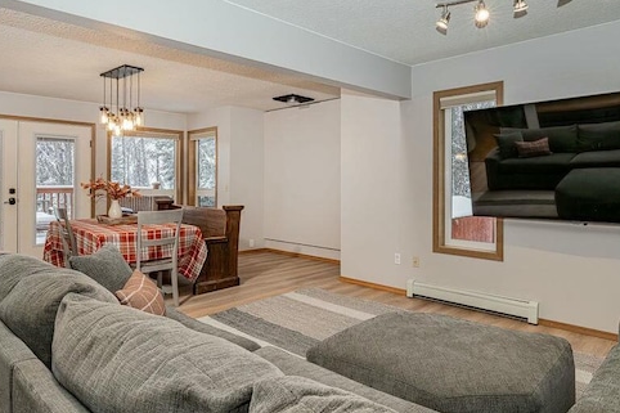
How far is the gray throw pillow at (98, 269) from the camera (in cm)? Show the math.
Opposite edges: (71, 256), (123, 287)
True span ≈ 30.0 cm
Span in pixels = √((123 - 71)² + (287 - 256)²) = 61 px
Focal length ≈ 420 px
Distance = focal length × true span / span in pixels = 420 × 30.0 / 61 = 206.6 cm
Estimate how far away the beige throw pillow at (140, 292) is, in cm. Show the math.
Opposite edges: (126, 282), (164, 315)
True span ≈ 21.1 cm
Span in pixels = √((164 - 126)² + (315 - 282)²) = 50 px
Distance = focal length × true span / span in pixels = 420 × 21.1 / 50 = 177.2 cm
